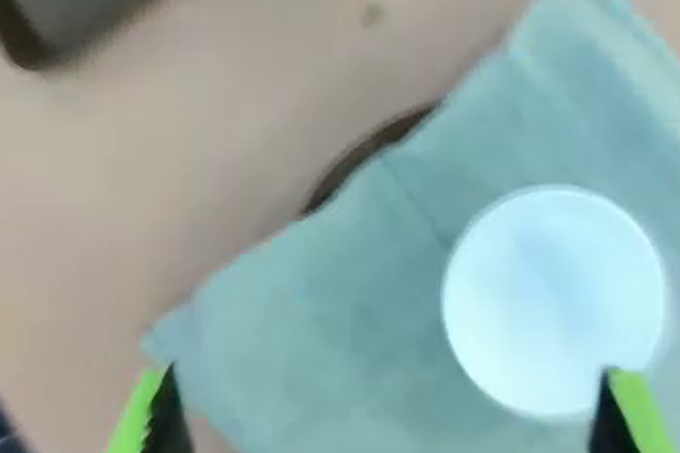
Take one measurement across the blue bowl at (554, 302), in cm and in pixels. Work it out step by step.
Physical size ≈ 11.5 cm
Edges: (463, 372), (640, 225)
Apparent size = √((640 − 463)² + (372 − 225)²) = 230 px
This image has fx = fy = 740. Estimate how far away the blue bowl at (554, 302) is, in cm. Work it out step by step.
Depth = focal length × physical size ÷ apparent size = 740 × 11.5 ÷ 230 = 37.0 cm
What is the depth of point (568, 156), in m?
0.404
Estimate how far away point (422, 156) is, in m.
0.403
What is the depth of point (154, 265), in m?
0.439
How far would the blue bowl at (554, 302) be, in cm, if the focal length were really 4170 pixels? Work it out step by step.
Depth = focal length × physical size ÷ apparent size = 4170 × 11.5 ÷ 230 = 208.5 cm
